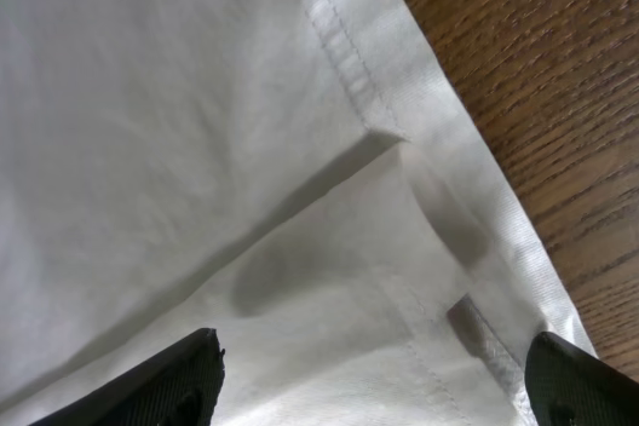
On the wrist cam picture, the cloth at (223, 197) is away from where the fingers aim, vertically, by 27 mm up.
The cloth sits 112 mm from the camera.
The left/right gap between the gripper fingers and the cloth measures 43 mm to the left.
